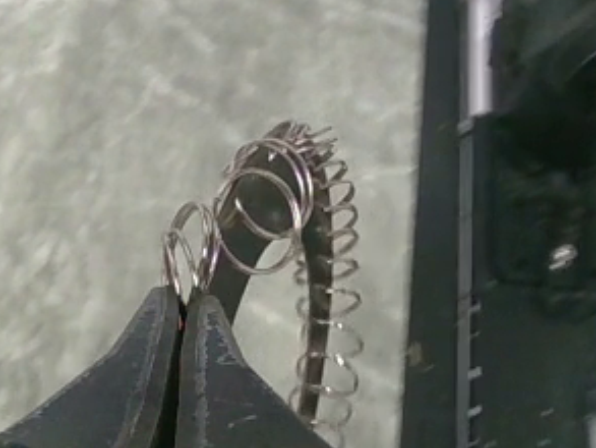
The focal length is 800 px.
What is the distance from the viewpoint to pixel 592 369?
437 mm

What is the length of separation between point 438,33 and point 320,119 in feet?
0.38

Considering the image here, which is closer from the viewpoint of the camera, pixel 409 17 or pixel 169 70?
pixel 169 70

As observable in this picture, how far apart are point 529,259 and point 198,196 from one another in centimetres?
19.2

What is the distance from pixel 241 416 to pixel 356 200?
15.60 inches

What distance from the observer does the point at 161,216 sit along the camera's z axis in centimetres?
46.5

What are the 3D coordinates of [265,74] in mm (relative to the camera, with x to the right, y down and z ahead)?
(-22, -99, 526)

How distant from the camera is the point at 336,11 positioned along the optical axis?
1.835ft

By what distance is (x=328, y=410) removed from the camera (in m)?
0.41

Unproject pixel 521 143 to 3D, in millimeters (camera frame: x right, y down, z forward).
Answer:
(131, -48, 484)

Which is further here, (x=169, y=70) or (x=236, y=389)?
(x=169, y=70)

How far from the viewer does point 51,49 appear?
0.52 meters

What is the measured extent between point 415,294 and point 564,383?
0.09 meters

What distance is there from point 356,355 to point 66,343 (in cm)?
15.7

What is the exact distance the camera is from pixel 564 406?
0.43 m

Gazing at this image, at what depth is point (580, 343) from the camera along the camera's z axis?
0.44 meters

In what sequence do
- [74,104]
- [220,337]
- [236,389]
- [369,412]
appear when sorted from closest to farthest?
[236,389]
[220,337]
[369,412]
[74,104]

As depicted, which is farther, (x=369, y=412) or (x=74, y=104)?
(x=74, y=104)

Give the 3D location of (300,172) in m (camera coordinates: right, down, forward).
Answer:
(0.000, -0.012, 0.179)

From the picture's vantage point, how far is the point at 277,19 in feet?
1.81

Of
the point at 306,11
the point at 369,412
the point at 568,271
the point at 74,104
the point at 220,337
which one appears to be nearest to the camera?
the point at 220,337

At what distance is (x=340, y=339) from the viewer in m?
0.44

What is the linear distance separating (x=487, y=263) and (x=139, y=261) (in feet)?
0.65
